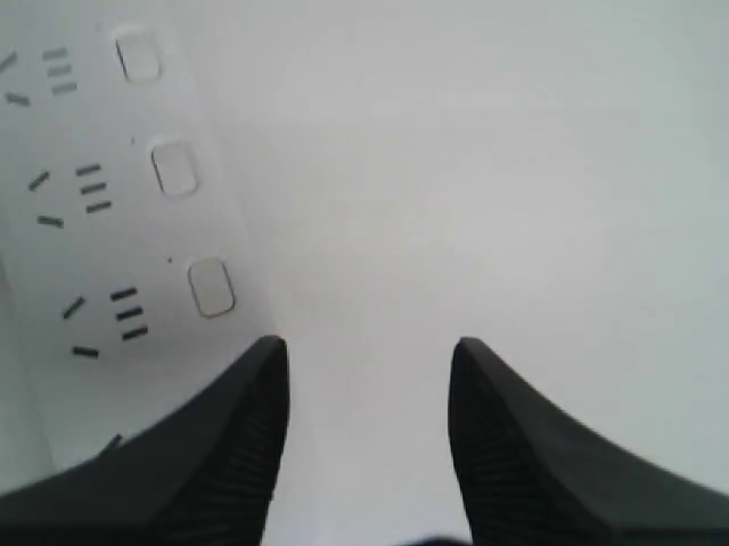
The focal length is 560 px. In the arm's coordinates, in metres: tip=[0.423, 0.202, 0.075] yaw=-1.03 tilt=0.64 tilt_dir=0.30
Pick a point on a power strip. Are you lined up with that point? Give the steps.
Power strip: at (128, 255)
Where the gripper would land if lowered vertically: (316, 402)
Gap right in the picture ≈ -0.067 m
Gap up in the picture ≈ 0.046 m
Picture right, in the arm's axes = (cos(yaw), sin(yaw)) = (cos(-1.03), sin(-1.03)) = (0.515, -0.857)
Picture up, in the arm's axes = (-sin(yaw), cos(yaw)) = (0.857, 0.515)
Move = gap right × picture right + gap up × picture up = -0.067 × (0.515, -0.857) + 0.046 × (0.857, 0.515) = (0.005, 0.081) m
Goal = tip + move = (0.423, 0.202) + (0.005, 0.081) = (0.428, 0.283) m
Distance to move = √(0.005² + 0.081²) = 0.081 m
Lined up (within 0.02 m)? 0.081 ≥ 0.02, so no
